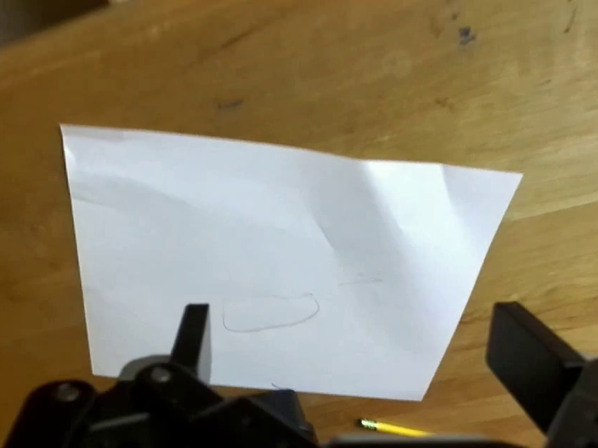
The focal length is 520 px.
Edge to edge, the paper spans 27.7 centimeters.
